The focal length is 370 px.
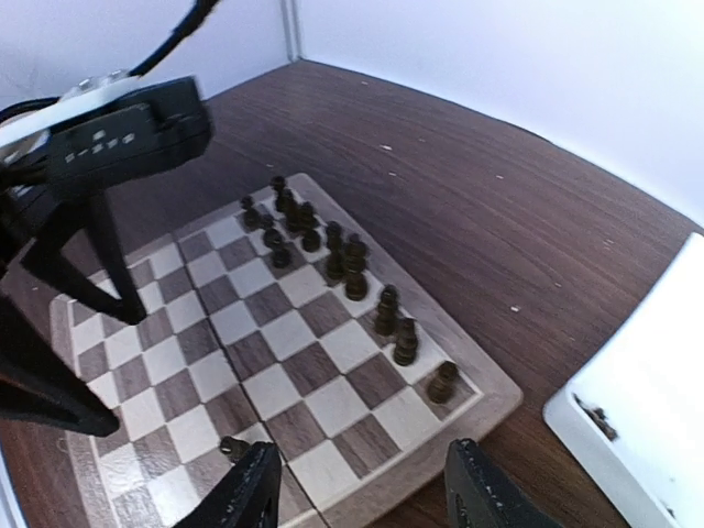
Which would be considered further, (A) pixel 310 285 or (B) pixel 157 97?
(A) pixel 310 285

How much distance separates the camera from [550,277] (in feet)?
0.991

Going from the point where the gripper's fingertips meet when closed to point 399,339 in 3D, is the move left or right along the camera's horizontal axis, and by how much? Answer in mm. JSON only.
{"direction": "right", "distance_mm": 23}

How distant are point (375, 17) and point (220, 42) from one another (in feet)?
0.960

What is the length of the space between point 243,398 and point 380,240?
18.4 centimetres

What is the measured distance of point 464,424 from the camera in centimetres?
20.2

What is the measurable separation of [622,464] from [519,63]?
1.618 ft

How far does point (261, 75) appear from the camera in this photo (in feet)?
2.091

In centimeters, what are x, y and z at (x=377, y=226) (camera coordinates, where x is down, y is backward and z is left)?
(-3.3, -34.9, -1.9)

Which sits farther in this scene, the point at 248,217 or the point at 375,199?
the point at 375,199

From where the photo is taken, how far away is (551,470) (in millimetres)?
197

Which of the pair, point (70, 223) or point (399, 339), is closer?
point (70, 223)

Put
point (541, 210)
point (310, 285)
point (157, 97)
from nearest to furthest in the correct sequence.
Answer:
point (157, 97) < point (310, 285) < point (541, 210)

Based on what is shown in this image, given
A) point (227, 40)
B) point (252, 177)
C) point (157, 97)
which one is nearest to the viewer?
point (157, 97)

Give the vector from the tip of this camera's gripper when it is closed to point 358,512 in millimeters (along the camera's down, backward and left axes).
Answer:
(82, -79, 1)

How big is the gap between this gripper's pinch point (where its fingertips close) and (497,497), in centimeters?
4.1

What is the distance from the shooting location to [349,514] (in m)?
0.170

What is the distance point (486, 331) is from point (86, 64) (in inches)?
25.54

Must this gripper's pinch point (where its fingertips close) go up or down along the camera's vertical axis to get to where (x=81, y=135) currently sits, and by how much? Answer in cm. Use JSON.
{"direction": "up", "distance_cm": 8.9}

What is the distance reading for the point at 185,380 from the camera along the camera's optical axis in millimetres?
224

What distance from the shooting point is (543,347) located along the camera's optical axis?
0.259m

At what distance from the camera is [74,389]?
3.89 inches

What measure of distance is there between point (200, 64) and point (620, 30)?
0.668 m

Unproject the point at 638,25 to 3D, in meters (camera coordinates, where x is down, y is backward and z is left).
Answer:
(-0.280, -0.293, -0.335)

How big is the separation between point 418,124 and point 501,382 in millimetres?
369

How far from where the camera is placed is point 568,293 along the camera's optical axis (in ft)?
0.953

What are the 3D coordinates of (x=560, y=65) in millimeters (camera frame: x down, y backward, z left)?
(-261, -400, -271)
